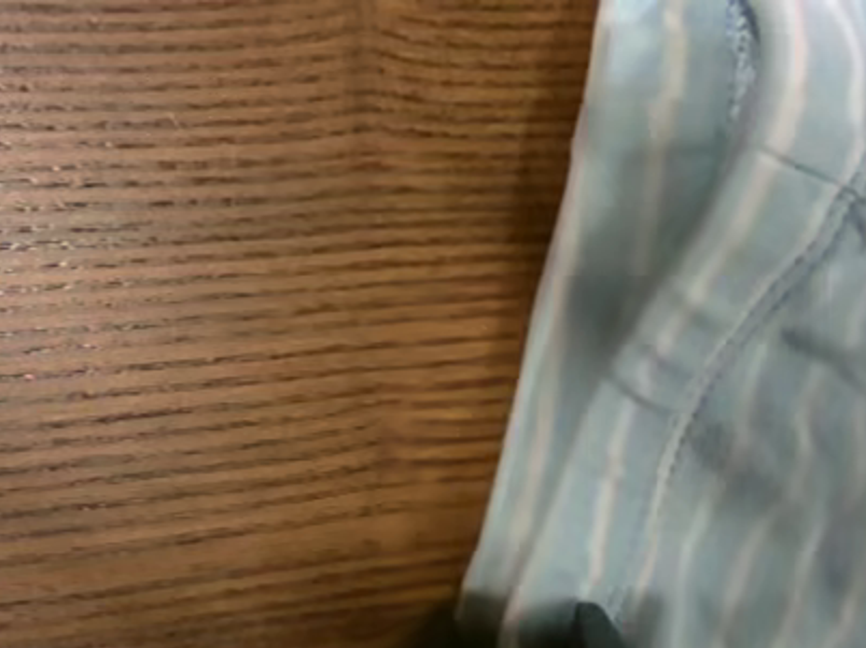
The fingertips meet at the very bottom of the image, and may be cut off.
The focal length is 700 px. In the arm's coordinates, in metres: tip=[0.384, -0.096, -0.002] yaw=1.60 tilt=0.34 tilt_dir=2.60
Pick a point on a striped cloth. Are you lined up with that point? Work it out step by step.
Striped cloth: at (856, 461)
Going straight down, the gripper lands at: (504, 608)
Offset right in the picture ≈ 0.057 m
Offset up in the picture ≈ 0.019 m
Picture right, in the arm's axes = (cos(yaw), sin(yaw)) = (cos(1.60), sin(1.60)) = (-0.029, 1.000)
Picture up, in the arm's axes = (-sin(yaw), cos(yaw)) = (-1.000, -0.029)
Move = offset right * picture right + offset up * picture up = 0.057 * (-0.029, 1.000) + 0.019 * (-1.000, -0.029) = (-0.021, 0.056) m
New position = tip + move = (0.384, -0.096) + (-0.021, 0.056) = (0.363, -0.040) m
Distance to move = sqrt((-0.021)^2 + 0.056^2) = 0.060 m
Lined up (within 0.02 m)? 0.060 >= 0.02, so no
